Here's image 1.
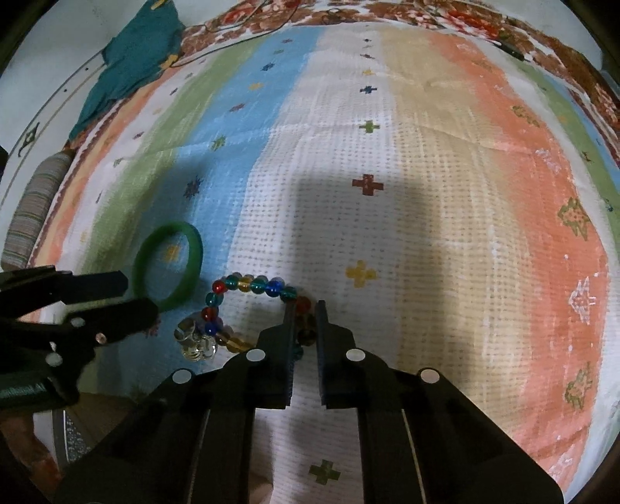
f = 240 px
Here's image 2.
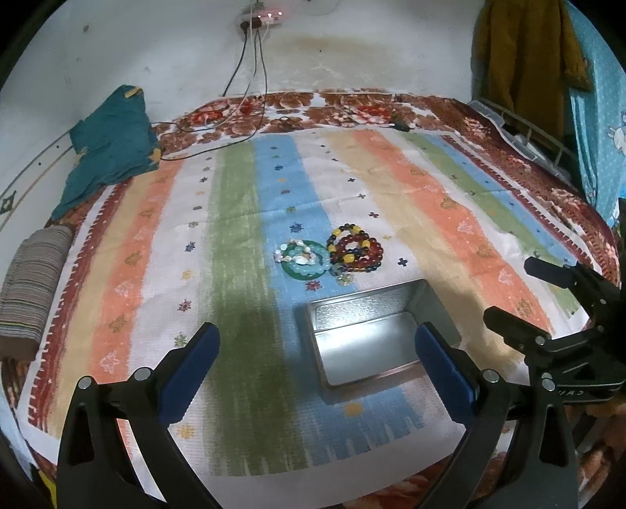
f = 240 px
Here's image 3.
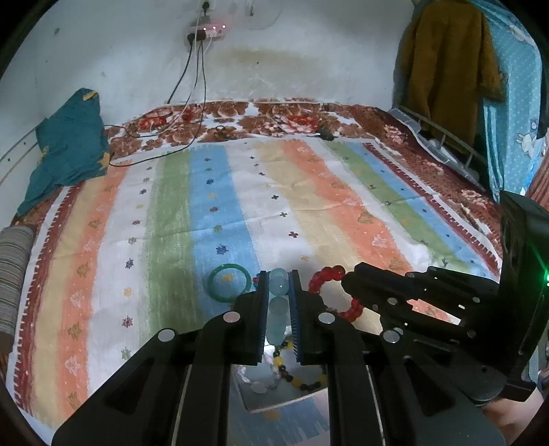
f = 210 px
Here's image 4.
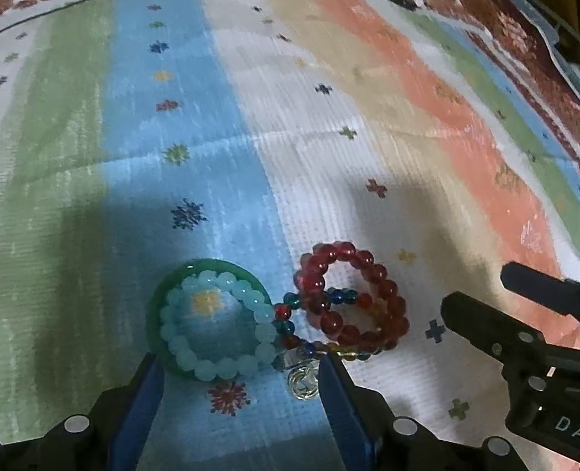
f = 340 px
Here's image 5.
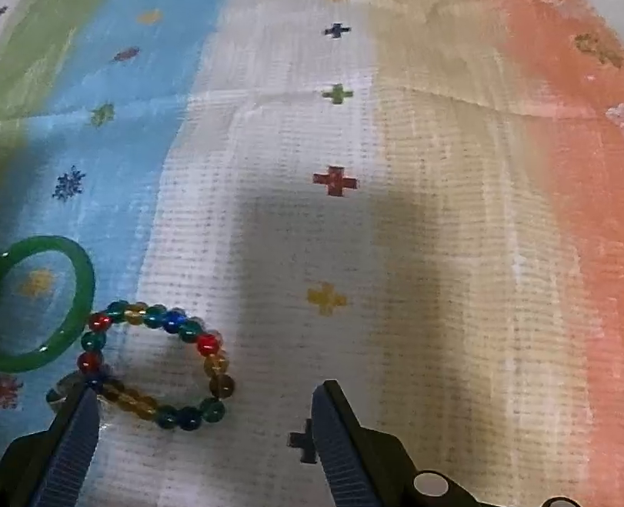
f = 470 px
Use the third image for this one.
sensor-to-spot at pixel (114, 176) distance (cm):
51
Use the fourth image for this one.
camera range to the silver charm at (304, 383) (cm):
18
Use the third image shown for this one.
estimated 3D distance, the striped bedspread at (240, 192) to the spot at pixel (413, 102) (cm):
119
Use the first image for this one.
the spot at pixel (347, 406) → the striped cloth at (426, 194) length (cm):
13
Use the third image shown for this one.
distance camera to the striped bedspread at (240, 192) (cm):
50
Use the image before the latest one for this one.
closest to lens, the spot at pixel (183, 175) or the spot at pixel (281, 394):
spot at pixel (281, 394)
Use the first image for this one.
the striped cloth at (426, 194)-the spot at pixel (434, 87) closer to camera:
striped cloth at (426, 194)
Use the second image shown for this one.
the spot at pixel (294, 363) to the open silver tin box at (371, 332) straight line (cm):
10
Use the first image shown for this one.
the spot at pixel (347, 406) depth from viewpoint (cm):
7
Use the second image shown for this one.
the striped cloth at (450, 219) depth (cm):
43
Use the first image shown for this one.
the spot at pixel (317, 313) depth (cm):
11
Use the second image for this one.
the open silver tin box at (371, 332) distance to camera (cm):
28
